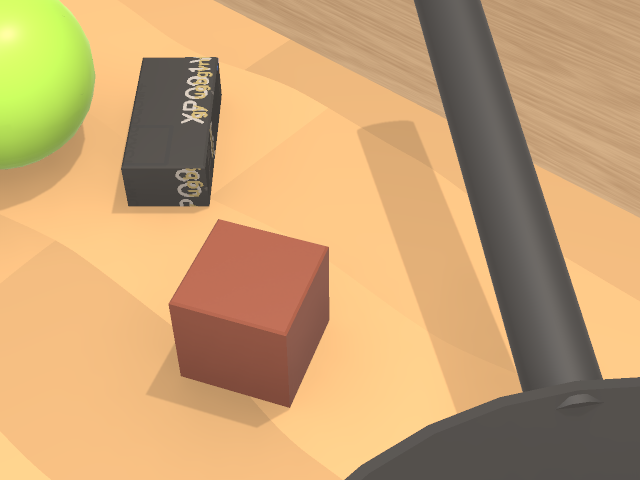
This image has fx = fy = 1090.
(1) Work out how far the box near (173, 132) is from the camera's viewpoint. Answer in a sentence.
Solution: The camera is separated from the box near (173, 132) by 39.5cm.
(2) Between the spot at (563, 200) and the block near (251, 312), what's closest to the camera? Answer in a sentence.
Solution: The nearer to the camera, of the spot at (563, 200) and the block near (251, 312), is the block near (251, 312).
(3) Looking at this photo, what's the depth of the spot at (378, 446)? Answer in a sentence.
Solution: In camera coordinates, the spot at (378, 446) has a depth of 32.6cm.
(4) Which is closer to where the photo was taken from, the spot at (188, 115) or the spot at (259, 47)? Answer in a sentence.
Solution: When the spot at (188, 115) and the spot at (259, 47) are compared by distance to the camera, the closer is the spot at (188, 115).
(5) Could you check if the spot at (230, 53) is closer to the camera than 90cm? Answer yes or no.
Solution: yes
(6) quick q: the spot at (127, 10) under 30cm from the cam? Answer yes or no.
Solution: no
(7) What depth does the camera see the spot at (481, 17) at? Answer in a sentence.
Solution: Seen from the camera, the spot at (481, 17) lies at a depth of 36.2cm.
